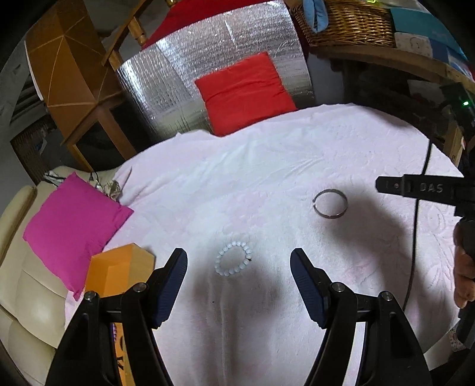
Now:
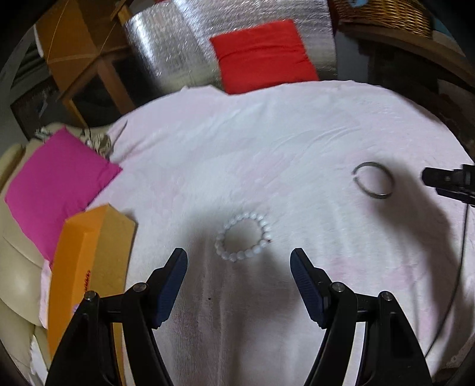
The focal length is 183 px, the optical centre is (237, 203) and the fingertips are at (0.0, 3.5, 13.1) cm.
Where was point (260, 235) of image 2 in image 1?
[244, 256]
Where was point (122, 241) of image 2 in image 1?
[146, 270]
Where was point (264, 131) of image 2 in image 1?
[247, 173]
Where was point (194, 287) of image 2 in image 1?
[202, 296]
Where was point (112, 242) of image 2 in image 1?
[139, 272]
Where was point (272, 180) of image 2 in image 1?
[252, 215]
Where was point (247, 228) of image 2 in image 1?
[235, 252]
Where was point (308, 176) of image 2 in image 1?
[278, 209]
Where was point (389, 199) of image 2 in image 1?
[342, 217]
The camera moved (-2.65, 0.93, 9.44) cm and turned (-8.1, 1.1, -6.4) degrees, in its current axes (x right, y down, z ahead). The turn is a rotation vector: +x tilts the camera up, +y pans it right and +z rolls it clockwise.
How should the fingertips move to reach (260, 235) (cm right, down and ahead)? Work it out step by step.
Same point in image 1: (244, 256)
Lens distortion: small
With the camera's turn undone = (244, 256) rotated by (8.1, -1.1, 6.4) degrees = (236, 229)
Disparity in x = 236 - 260 = -24 px
Pixels from centre = 236 - 237 = -1 px
Depth = (focal length * move right - pixels from centre * move ahead) / disparity = (183 * (-2.65) - (-1) * 9.44) / (-24) = (-484.95 - (-9.44)) / (-24) = -475.51 / (-24) = 19.8 cm
Right of the camera = (x - centre x) * depth / focal length = (260 - 237) * 19.8 / 183 = 2.5 cm
Down from the camera = (y - centre y) * depth / focal length = (235 - 203) * 19.8 / 183 = 3.5 cm
Offset = (right, down, depth) - fingertips = (2.5, 3.5, 19.8) - (0.0, 3.5, 13.1) = (2.5, 0.0, 6.7) cm
Is that point where the fingertips would close? no
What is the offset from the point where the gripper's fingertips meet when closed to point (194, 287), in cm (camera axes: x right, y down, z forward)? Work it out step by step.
Same point in image 1: (202, 296)
Lens distortion: too large to triangulate
Depth ≈ 18.5 cm
Right of the camera ≈ -4.8 cm
Down from the camera ≈ 9.3 cm
Offset = (right, down, depth) - fingertips = (-4.8, 9.3, 18.5) - (0.0, 3.5, 13.1) = (-4.8, 5.8, 5.4) cm
Is that point where the fingertips would close? no
